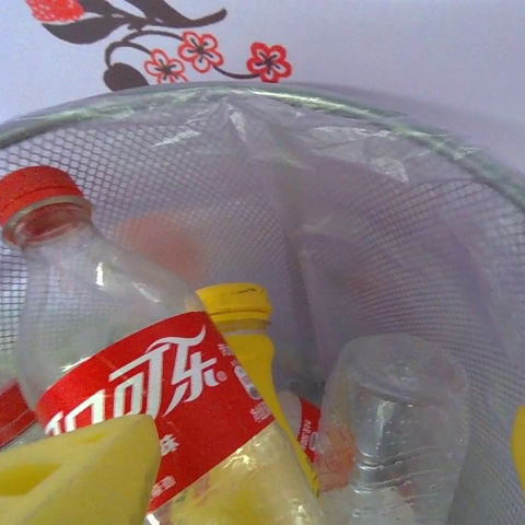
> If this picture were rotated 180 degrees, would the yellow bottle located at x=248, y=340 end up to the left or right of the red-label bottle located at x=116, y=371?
left
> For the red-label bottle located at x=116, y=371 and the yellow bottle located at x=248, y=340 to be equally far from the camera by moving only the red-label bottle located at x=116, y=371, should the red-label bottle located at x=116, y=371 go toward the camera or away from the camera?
away from the camera
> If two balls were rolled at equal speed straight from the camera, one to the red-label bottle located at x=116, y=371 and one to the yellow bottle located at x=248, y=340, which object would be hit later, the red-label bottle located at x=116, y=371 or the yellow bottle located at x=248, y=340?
the yellow bottle
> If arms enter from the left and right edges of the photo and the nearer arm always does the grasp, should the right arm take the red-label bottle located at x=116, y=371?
no
